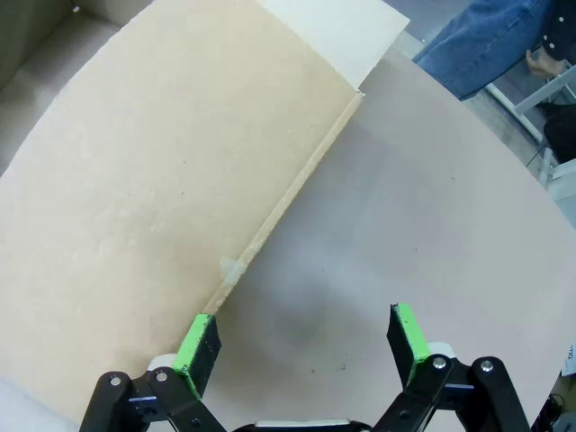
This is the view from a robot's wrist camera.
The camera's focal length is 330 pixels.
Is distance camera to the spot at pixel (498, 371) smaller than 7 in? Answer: yes
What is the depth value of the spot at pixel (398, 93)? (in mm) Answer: 303 mm
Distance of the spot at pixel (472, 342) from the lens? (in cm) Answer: 27.2 cm
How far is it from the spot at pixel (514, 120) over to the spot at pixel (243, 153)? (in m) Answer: 1.742 m
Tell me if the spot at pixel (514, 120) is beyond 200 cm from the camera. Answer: no
